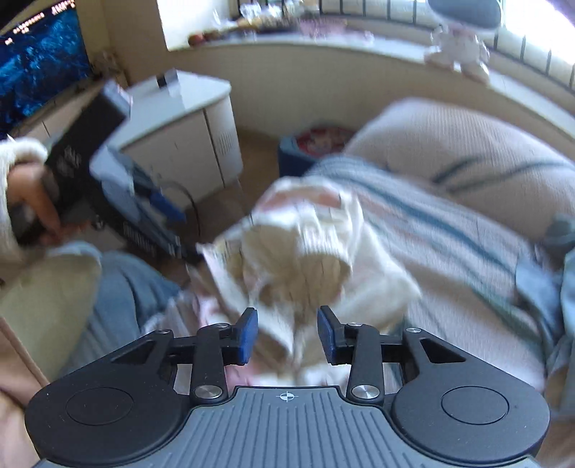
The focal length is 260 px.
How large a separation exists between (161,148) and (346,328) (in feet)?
1.886

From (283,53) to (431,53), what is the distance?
0.512m

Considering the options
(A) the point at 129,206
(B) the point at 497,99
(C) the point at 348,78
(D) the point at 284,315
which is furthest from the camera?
(C) the point at 348,78

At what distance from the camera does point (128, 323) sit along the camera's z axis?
10.33 inches

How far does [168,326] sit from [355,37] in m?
1.130

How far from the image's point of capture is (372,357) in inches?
2.72

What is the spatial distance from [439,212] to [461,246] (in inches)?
2.45

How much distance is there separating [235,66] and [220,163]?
0.620 m

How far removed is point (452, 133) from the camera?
0.381m

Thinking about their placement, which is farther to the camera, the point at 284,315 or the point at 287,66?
the point at 287,66

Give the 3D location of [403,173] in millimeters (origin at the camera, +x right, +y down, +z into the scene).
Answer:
(192, -117, 407)

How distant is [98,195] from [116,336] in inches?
6.53

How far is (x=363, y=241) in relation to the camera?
253mm

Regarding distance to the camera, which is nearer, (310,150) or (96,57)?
(310,150)

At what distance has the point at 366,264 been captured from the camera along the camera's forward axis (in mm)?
240

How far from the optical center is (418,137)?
0.401m

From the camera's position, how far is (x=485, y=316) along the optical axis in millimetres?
227

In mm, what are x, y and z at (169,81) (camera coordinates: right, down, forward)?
(-392, -527, 689)

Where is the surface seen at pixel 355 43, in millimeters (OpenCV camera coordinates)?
(222, -672, 695)

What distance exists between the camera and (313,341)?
209 mm

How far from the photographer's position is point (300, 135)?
0.810 m

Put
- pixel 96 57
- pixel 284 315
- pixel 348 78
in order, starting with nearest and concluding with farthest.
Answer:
pixel 284 315, pixel 348 78, pixel 96 57

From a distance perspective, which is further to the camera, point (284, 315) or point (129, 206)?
point (284, 315)
